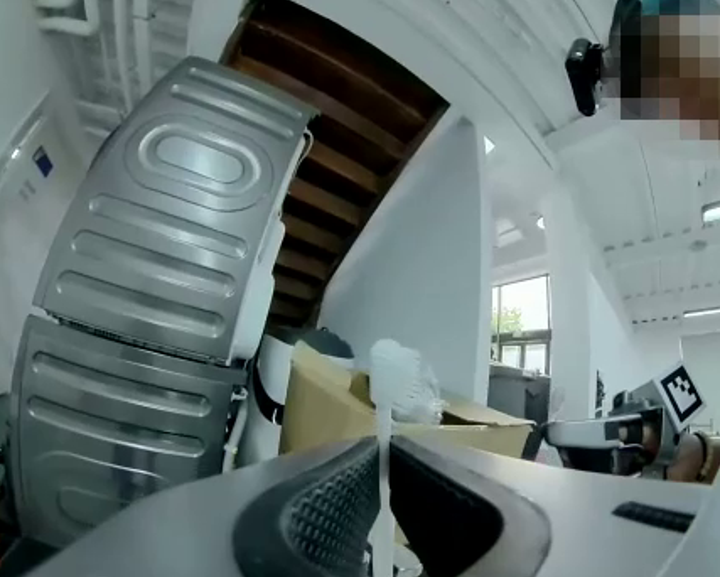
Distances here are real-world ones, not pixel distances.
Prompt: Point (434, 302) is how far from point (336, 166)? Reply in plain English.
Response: My estimate is 4 ft.

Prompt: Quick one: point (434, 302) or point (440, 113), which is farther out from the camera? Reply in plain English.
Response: Point (440, 113), I'd say.

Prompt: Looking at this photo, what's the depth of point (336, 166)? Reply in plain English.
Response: Close to 5 ft.

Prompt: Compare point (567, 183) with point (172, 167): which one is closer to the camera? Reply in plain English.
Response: That's point (172, 167).

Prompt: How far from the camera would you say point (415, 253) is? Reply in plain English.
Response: It's roughly 5 ft from the lens.

